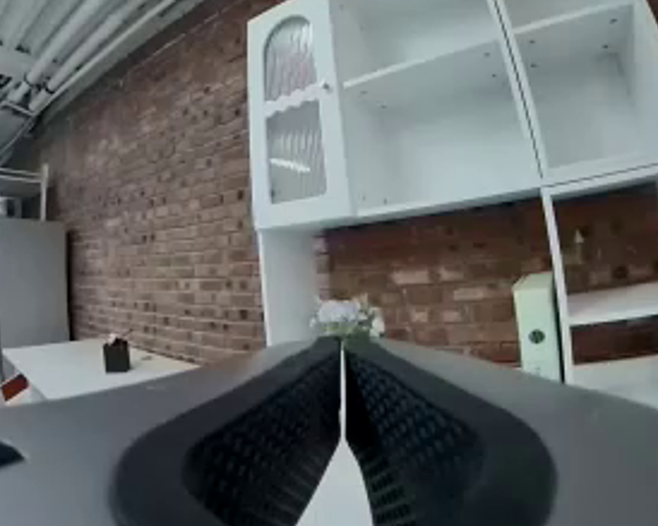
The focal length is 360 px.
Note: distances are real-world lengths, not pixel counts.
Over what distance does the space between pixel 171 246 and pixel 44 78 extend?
2.078 metres

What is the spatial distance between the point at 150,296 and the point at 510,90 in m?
1.851

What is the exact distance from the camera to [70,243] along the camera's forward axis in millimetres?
2413

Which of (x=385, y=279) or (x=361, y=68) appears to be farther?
(x=385, y=279)

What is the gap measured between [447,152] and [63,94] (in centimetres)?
335.1

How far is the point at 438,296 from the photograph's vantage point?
3.476 ft

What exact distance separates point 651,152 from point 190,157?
5.618 feet

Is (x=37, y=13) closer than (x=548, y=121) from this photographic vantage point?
No

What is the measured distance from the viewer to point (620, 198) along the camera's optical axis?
77.0cm

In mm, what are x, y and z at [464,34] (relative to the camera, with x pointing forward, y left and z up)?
(834, -385, 620)

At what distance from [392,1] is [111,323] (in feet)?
7.379

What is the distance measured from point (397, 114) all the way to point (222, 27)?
3.754ft

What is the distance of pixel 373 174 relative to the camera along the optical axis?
0.921 metres

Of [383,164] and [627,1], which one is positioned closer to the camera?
[627,1]

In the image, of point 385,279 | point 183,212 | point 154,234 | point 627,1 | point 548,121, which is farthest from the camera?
point 154,234

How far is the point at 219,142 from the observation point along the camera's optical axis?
1.510 metres

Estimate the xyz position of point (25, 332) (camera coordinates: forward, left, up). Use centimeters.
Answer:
(207.7, 197.6, -56.5)

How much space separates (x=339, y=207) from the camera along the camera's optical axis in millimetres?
827

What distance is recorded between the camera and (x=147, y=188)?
183.0 centimetres

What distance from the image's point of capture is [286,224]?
914mm

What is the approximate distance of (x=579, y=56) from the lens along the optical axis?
0.678m

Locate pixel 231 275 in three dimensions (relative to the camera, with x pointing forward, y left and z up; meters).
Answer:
(1.498, 0.398, -0.057)

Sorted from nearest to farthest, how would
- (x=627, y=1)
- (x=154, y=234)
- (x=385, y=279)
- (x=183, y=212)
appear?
(x=627, y=1) < (x=385, y=279) < (x=183, y=212) < (x=154, y=234)
